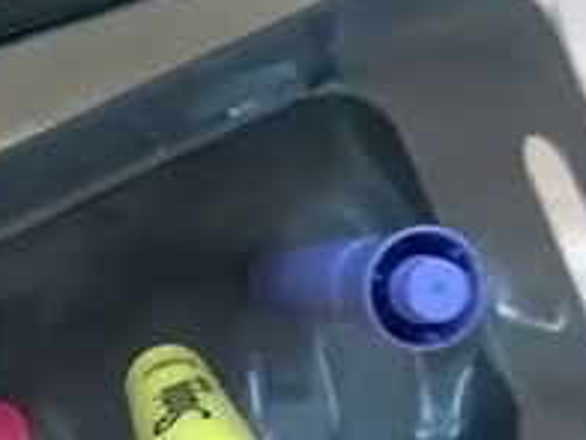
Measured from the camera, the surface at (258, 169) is 0.26 m away.
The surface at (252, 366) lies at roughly 0.26 m from the camera.
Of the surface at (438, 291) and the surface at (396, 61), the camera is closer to the surface at (438, 291).
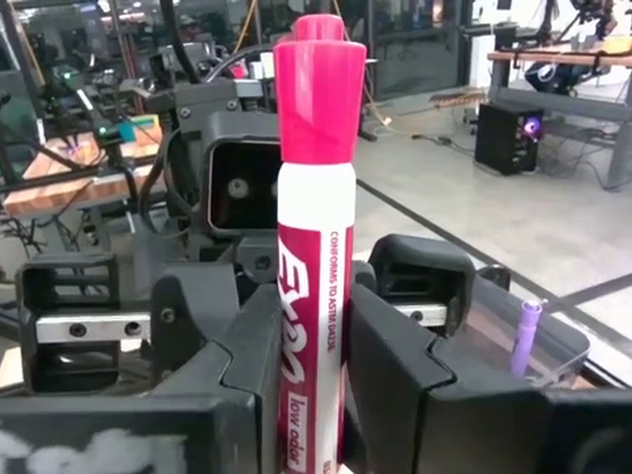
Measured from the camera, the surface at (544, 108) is 3.23 m away.
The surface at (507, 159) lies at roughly 3.37 m from the camera.
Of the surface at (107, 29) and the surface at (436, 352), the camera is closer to the surface at (436, 352).
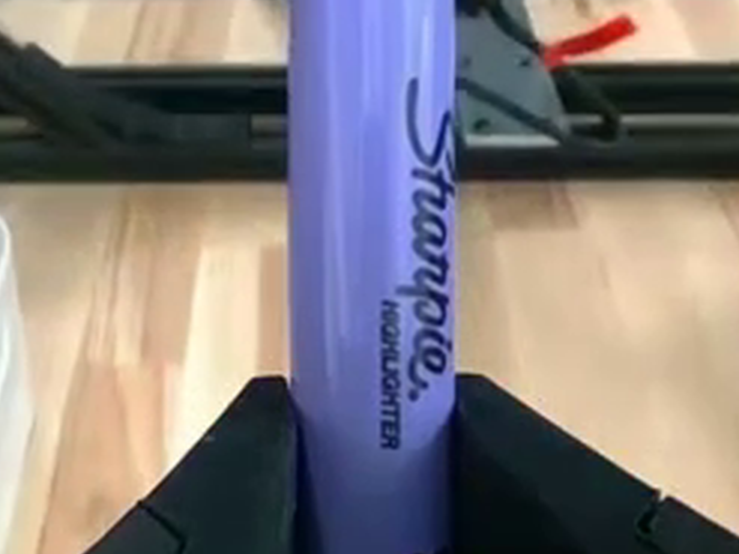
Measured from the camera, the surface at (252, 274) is 0.42 m away.
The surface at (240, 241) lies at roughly 0.44 m from the camera.
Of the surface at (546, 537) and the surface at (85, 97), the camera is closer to the surface at (546, 537).
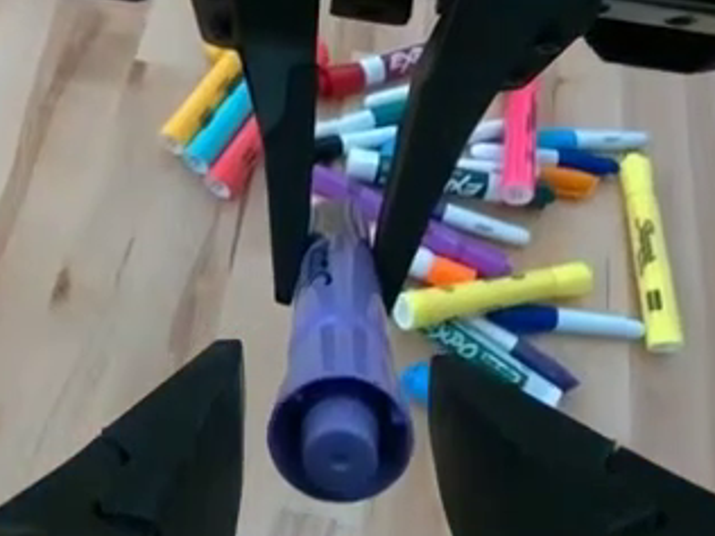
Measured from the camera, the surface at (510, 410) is 0.09 m away.
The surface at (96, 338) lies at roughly 0.36 m from the camera.
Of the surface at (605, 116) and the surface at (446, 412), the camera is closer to the surface at (446, 412).
